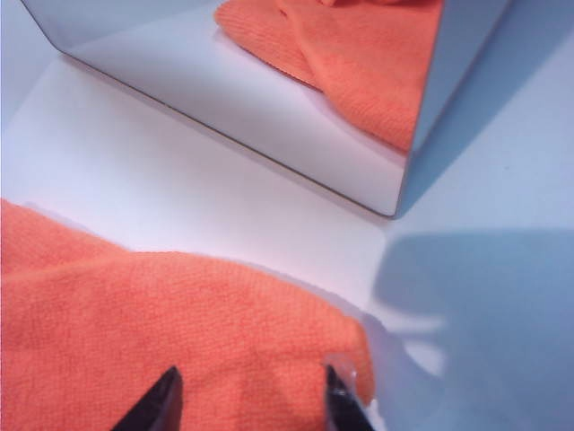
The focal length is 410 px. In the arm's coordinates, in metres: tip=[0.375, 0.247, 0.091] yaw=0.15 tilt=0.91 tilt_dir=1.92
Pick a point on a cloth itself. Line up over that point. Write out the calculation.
Cloth itself: pixel (100, 316)
Where the gripper would land: (290, 370)
Gap right in the image ≈ -0.074 m
Gap up in the image ≈ 0.016 m
Image right, in the arm's axes = (cos(yaw), sin(yaw)) = (cos(0.15), sin(0.15)) = (0.989, 0.149)
Image up, in the arm's axes = (-sin(yaw), cos(yaw)) = (-0.149, 0.989)
Move = gap right × image right + gap up × image up = -0.074 × (0.989, 0.149) + 0.016 × (-0.149, 0.989) = (-0.076, 0.005) m
Target = tip + move = (0.375, 0.247) + (-0.076, 0.005) = (0.299, 0.252) m
Length of the move = √((-0.076)² + 0.005²) = 0.076 m
Lined up to begin with (within 0.02 m)? 0.076 ≥ 0.02, so no
